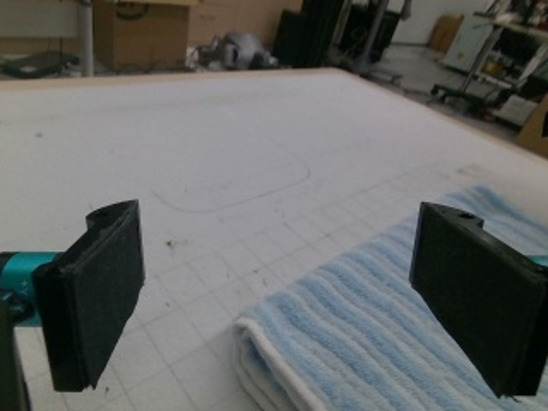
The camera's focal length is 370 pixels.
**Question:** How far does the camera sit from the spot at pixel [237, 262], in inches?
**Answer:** 8.5 in

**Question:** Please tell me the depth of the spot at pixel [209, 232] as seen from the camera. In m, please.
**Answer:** 0.231 m

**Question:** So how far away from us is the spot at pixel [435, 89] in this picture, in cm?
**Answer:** 348.9 cm

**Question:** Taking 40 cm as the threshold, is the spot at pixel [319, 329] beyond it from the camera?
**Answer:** No

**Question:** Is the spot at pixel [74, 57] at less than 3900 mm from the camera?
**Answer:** Yes

